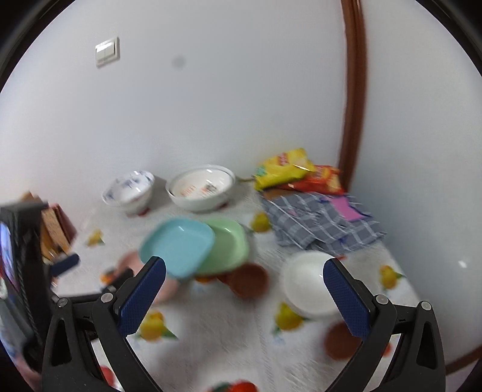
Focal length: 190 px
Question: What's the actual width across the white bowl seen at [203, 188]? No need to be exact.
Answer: ~188 millimeters

